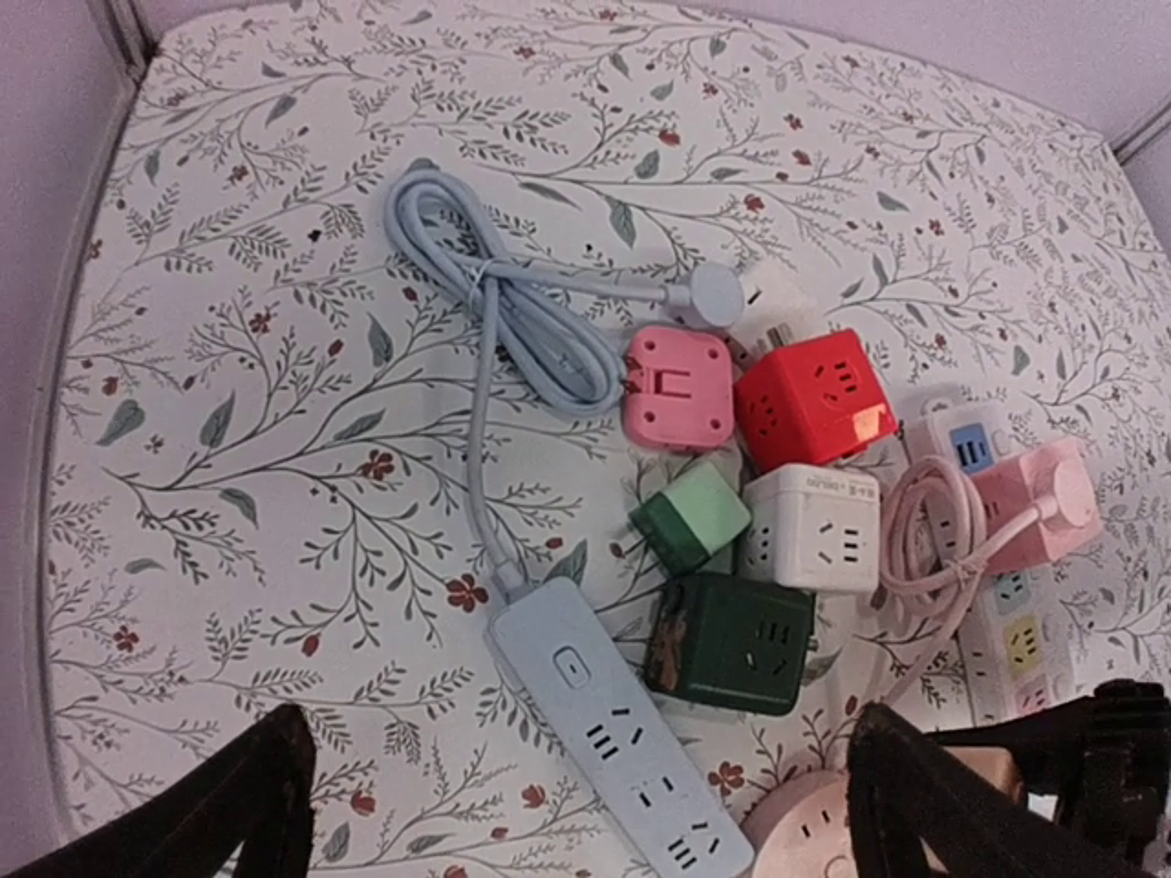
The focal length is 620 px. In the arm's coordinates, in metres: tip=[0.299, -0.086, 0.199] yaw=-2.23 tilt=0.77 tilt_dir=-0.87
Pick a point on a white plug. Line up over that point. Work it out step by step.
White plug: at (811, 538)
Going straight down, the gripper lands at: (499, 671)
Error right in the image ~ 0.134 m
Error up in the image ~ 0.058 m
Image right, in the arm's axes = (cos(yaw), sin(yaw)) = (cos(-2.23), sin(-2.23)) = (-0.612, -0.790)
Image up, in the arm's axes = (-sin(yaw), cos(yaw)) = (0.790, -0.612)
Move = error right * image right + error up * image up = 0.134 * (-0.612, -0.790) + 0.058 * (0.790, -0.612) = (-0.036, -0.141) m
New position = tip + move = (0.299, -0.086) + (-0.036, -0.141) = (0.263, -0.227) m
Distance to move = sqrt((-0.036)**2 + (-0.141)**2) = 0.146 m
Already lined up (within 0.02 m)? 0.146 >= 0.02, so no
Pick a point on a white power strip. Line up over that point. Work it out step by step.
White power strip: at (551, 639)
Going straight down, the gripper lands at: (499, 671)
Error right in the image ~ 0.021 m
Error up in the image ~ 0.017 m
Image right, in the arm's axes = (cos(yaw), sin(yaw)) = (cos(-2.23), sin(-2.23)) = (-0.612, -0.790)
Image up, in the arm's axes = (-sin(yaw), cos(yaw)) = (0.790, -0.612)
Move = error right * image right + error up * image up = 0.021 * (-0.612, -0.790) + 0.017 * (0.790, -0.612) = (0.001, -0.027) m
New position = tip + move = (0.299, -0.086) + (0.001, -0.027) = (0.300, -0.113) m
Distance to move = sqrt(0.001**2 + (-0.027)**2) = 0.027 m
Already lined up (within 0.02 m)? 0.027 >= 0.02, so no
